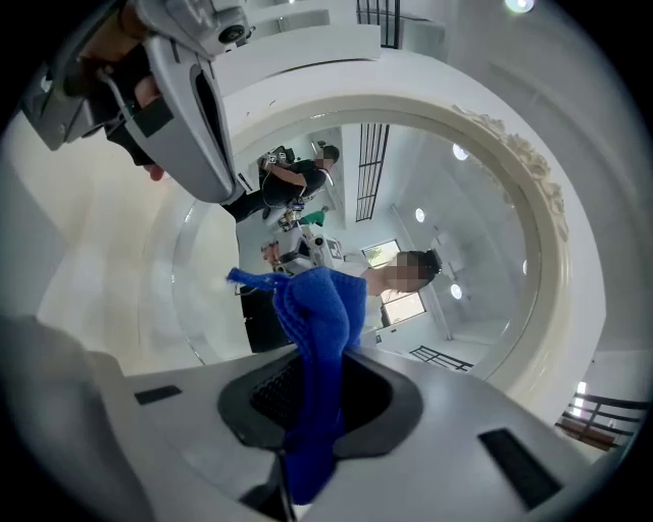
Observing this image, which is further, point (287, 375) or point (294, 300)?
point (294, 300)

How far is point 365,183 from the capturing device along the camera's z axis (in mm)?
5024

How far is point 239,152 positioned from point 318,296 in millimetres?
300

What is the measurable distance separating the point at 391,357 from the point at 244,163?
1.170ft

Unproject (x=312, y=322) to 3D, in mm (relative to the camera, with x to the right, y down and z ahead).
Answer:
(-8, 34, 90)

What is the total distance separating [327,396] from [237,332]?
52.7 centimetres

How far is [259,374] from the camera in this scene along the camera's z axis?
60 mm

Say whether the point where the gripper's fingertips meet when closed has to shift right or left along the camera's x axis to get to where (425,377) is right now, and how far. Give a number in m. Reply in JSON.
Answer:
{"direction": "right", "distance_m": 0.048}

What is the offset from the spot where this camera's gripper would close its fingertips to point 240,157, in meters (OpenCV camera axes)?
(-0.151, -0.254, 0.121)

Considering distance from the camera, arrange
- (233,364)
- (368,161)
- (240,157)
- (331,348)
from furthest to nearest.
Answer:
(368,161) > (240,157) > (331,348) > (233,364)

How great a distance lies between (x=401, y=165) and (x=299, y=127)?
19.464 feet

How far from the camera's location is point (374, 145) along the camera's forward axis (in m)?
3.635

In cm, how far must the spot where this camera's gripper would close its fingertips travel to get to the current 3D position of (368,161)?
542.2

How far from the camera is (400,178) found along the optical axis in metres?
5.052

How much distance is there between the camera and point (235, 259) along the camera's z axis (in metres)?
0.637

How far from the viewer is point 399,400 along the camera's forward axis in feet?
0.134

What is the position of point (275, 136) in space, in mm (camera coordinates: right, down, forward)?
(-95, -248, 234)

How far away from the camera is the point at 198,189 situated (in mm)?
73

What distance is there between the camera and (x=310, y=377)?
0.076 meters

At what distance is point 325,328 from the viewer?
87 mm

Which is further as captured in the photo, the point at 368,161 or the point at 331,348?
the point at 368,161

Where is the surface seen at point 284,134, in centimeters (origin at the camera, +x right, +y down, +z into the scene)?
(-8.1, -25.5, 23.7)

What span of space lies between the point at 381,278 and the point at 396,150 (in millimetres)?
5205

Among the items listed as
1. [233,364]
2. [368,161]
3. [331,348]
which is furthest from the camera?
[368,161]

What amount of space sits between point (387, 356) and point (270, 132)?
14.18 inches

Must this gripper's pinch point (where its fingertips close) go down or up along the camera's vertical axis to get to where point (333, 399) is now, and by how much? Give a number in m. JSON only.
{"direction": "down", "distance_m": 0.022}

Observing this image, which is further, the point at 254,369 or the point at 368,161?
the point at 368,161
